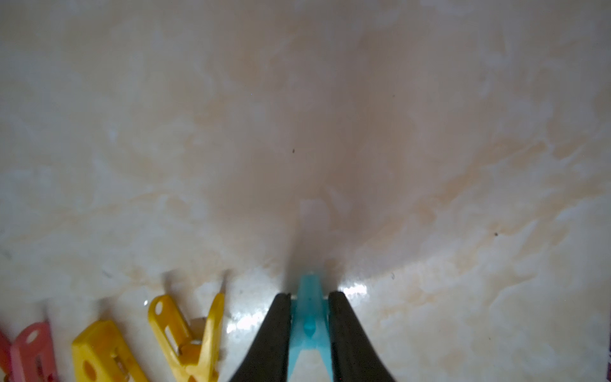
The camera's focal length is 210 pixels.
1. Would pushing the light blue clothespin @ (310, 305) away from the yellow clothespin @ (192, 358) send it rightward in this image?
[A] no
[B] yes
[B] yes
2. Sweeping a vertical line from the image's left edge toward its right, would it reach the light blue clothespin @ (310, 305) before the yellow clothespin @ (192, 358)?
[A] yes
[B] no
[B] no
